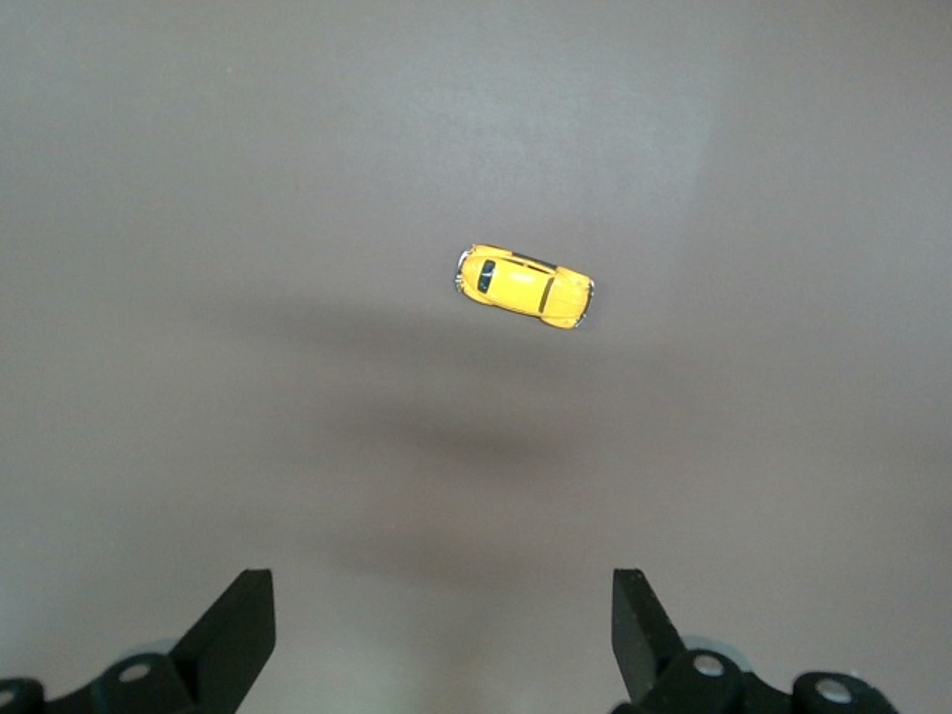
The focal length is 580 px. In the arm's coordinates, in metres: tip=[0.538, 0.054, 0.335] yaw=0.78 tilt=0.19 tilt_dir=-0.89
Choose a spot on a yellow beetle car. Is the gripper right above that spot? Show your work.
Yellow beetle car: pixel (503, 278)
Spot straight below the gripper: (475, 326)
Offset right in the picture ≈ 0.025 m
Offset up in the picture ≈ 0.045 m
Picture right, in the arm's axes = (cos(yaw), sin(yaw)) = (cos(0.78), sin(0.78)) = (0.711, 0.703)
Picture up, in the arm's axes = (-sin(yaw), cos(yaw)) = (-0.703, 0.711)
Move = offset right × picture right + offset up × picture up = 0.025 × (0.711, 0.703) + 0.045 × (-0.703, 0.711) = (-0.014, 0.050) m
Goal = tip + move = (0.538, 0.054) + (-0.014, 0.050) = (0.524, 0.104) m
Length of the move = √((-0.014)² + 0.050²) = 0.052 m
Lined up (within 0.02 m)? 0.052 ≥ 0.02, so no
